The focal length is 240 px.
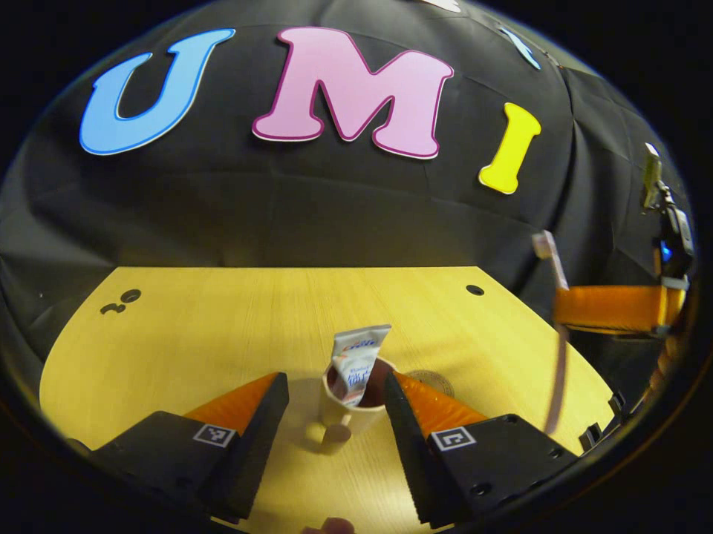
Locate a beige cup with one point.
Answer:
(342, 411)

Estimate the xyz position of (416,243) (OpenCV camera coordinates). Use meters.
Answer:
(0.148, -0.066, 0.574)

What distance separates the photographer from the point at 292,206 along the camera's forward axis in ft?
1.42

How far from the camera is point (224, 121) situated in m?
0.28

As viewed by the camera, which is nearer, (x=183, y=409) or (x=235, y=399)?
(x=235, y=399)

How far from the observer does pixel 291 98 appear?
28.9cm

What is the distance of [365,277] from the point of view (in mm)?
542

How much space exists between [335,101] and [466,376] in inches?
21.76

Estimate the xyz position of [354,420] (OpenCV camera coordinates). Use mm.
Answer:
(1, 160, 175)

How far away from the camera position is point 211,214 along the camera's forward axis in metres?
0.39

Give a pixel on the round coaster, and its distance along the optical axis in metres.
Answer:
(431, 380), 0.294 metres

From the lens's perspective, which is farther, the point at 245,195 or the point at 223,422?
the point at 245,195

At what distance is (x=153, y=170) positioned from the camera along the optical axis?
0.934 feet

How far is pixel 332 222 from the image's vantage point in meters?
0.48

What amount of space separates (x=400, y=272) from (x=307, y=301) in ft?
0.87

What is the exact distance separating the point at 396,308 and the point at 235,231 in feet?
1.21

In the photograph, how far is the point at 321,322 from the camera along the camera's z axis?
381 millimetres

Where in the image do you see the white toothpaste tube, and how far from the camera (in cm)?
(358, 354), 17.8 cm

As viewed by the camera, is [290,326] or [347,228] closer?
[290,326]

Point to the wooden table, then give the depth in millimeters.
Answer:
(200,334), 295 millimeters

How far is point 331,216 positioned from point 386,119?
0.25 metres
